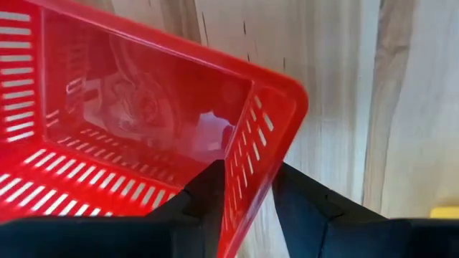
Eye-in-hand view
In this camera frame, is the red basket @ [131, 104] above or below where the gripper is pointing, i.e. should it move up or down?
up
What is the remaining forward travel for the fingers to reach the red basket?
1.7 in
so is the red basket left of the tool tip or what
yes
